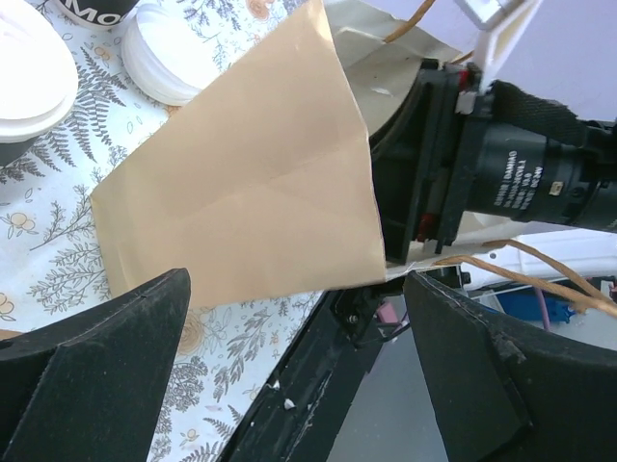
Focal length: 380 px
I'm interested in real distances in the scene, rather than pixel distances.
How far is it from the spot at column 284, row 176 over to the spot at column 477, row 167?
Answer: Roughly 9.7 centimeters
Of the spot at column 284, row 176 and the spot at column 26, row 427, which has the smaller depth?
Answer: The spot at column 26, row 427
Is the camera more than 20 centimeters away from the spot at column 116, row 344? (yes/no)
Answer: No
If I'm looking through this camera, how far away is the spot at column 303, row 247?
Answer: Roughly 17.4 centimeters
